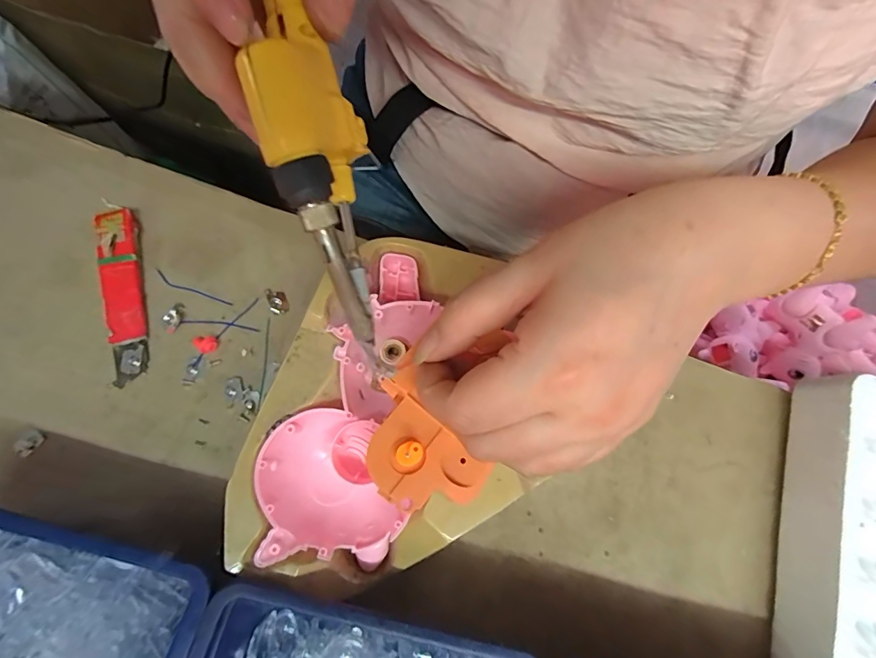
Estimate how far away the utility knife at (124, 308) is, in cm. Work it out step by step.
Opposite edges: (113, 207), (129, 382)
Real size parallel to the image plane: about 10.2 cm
Apparent size = sqrt((129 - 113)^2 + (382 - 207)^2) = 176 px
Focal length: about 430 px
Distance from the camera = focal length * real size / apparent size = 430 * 10.2 / 176 = 24.9 cm
